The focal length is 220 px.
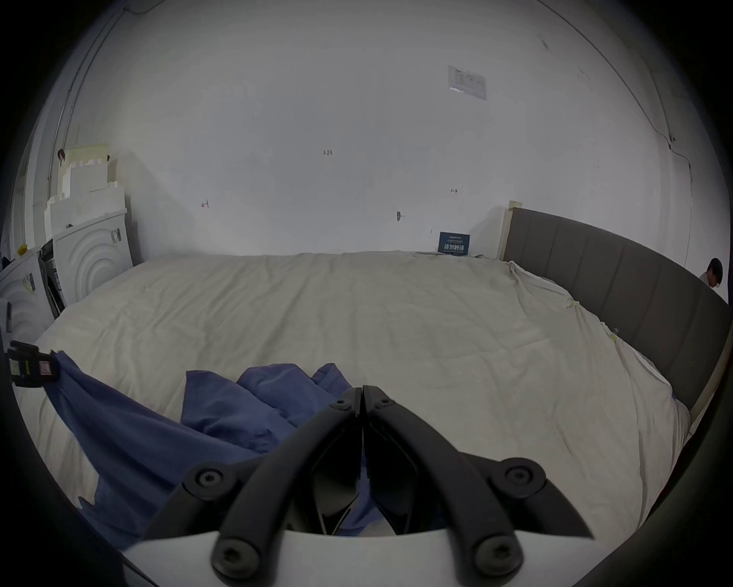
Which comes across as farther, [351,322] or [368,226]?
[368,226]

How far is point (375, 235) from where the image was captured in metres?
1.011

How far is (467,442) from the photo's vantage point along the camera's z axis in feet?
0.702

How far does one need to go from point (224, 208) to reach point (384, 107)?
35.42 inches

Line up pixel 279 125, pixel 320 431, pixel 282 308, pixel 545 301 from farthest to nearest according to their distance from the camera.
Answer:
pixel 279 125
pixel 545 301
pixel 282 308
pixel 320 431

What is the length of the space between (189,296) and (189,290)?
0.164ft

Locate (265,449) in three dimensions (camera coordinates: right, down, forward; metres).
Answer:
(-0.116, 0.177, 0.189)

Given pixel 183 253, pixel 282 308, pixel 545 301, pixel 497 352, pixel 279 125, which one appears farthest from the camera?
pixel 183 253

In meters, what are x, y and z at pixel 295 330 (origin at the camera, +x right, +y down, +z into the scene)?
(-0.142, 0.072, 0.412)

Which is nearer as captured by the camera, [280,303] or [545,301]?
[280,303]

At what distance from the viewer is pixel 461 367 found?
33.5cm

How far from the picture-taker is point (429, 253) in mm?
968

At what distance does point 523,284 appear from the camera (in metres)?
0.647

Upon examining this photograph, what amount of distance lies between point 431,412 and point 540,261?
2.770 feet

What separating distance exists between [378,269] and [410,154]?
586 mm

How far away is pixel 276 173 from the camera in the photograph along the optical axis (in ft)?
2.760

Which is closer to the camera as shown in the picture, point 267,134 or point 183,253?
point 267,134

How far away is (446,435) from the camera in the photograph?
0.226 metres

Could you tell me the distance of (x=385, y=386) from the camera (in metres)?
0.299

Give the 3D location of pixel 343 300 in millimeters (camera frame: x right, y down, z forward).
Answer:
(-58, 16, 533)

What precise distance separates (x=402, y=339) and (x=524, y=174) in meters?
1.217

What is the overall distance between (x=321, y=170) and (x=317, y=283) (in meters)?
0.575

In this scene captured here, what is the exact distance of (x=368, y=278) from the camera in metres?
0.673
